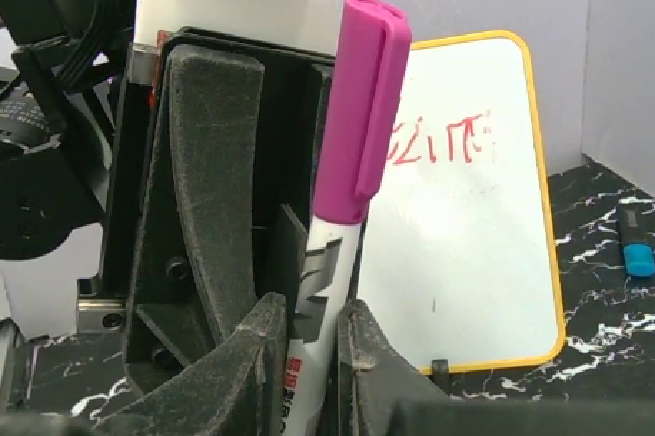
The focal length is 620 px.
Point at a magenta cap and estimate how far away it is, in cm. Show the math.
Location: (378, 37)
Edge pixels: (345, 223), (381, 2)
Apparent size = √((381 − 345)² + (223 − 2)²) = 224 px
True size ≈ 3.8 cm
Depth = focal length × true size / apparent size = 620 × 3.8 / 224 = 10.5 cm
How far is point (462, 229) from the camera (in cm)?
51.2
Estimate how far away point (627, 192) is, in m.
0.716
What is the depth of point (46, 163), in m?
0.227
